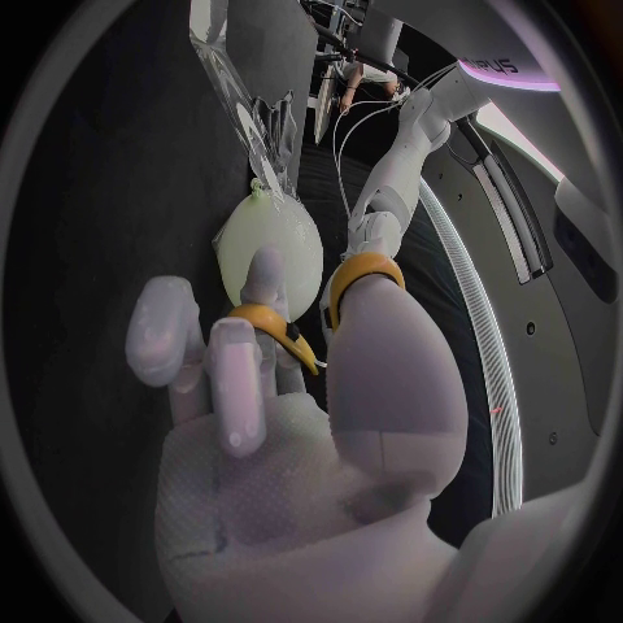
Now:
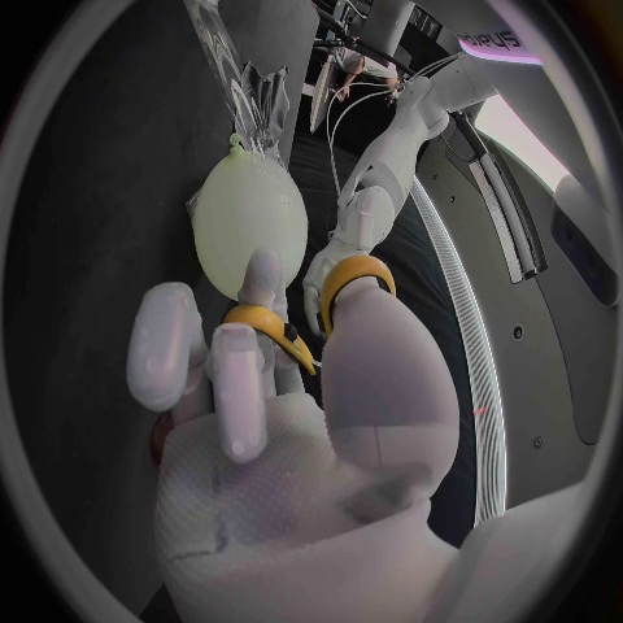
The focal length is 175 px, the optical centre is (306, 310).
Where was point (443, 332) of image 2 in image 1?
[456, 333]
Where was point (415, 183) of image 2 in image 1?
[422, 184]
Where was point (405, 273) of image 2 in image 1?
[416, 276]
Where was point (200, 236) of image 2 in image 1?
[228, 272]
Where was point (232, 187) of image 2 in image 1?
[256, 229]
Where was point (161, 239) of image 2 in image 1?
[192, 276]
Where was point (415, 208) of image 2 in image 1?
[424, 209]
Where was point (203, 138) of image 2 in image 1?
[222, 177]
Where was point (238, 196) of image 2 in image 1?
[262, 237]
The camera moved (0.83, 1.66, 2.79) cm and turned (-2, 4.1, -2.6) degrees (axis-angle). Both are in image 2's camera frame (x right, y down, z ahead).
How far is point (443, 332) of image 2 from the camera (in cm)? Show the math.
In image 1: (456, 333)
Lens distortion: too large to triangulate
Depth by eye ≈ 111.6 cm
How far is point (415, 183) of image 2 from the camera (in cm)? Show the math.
In image 1: (422, 184)
Lens distortion: too large to triangulate
Depth by eye ≈ 196.1 cm
